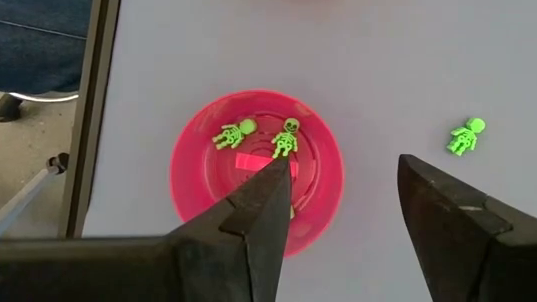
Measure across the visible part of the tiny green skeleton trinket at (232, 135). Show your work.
Actual span ≈ 3.5 cm
Opposite edges: (213, 141), (256, 128)
Span in the image = √((256 - 213)² + (141 - 128)²) = 45 px
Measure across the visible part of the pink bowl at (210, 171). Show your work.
Actual span ≈ 11.8 cm
Opposite edges: (179, 138), (341, 194)
Span in the image = √((341 - 179)² + (194 - 138)²) = 171 px
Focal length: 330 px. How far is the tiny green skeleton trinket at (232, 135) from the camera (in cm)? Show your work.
Depth = focal length · actual span / span in the image = 330 · 3.5 / 45 = 25.7 cm
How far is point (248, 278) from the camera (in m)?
0.061
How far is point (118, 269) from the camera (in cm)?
3.5
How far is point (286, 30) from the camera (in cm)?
26.3
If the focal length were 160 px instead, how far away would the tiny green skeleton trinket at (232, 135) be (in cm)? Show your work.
Depth = focal length · actual span / span in the image = 160 · 3.5 / 45 = 12.4 cm
